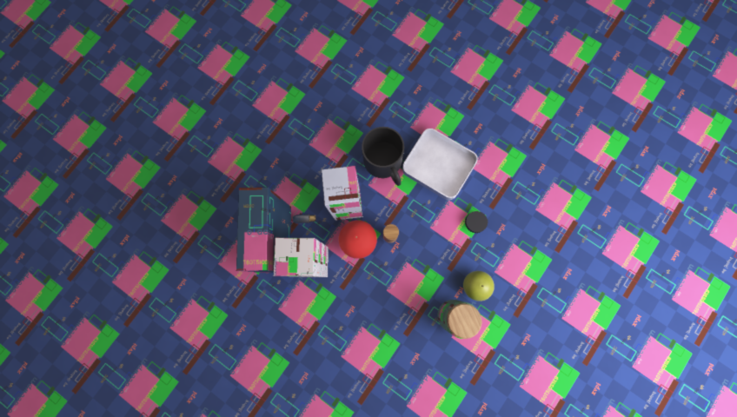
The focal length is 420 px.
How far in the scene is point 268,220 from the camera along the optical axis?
2.469 ft

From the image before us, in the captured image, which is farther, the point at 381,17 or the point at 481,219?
the point at 381,17

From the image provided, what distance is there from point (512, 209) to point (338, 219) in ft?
1.288

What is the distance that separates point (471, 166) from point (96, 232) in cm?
87.4

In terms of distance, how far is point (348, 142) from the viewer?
98.1cm

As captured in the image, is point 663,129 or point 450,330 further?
point 663,129

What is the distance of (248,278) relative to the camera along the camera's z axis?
0.932 m

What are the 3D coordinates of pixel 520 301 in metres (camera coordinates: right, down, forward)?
(0.330, 0.201, 0.910)

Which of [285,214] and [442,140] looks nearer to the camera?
[285,214]

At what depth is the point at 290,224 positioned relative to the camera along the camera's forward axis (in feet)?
3.110

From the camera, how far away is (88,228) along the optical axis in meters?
0.960

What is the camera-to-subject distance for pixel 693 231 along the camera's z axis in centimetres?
92.6

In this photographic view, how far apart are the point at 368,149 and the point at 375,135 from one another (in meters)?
0.060

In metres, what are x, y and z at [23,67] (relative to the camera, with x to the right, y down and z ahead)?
(-0.854, -0.349, 1.034)

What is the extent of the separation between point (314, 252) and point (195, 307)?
0.372 metres

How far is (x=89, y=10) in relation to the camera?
1057 millimetres

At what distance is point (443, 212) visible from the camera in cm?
94.7
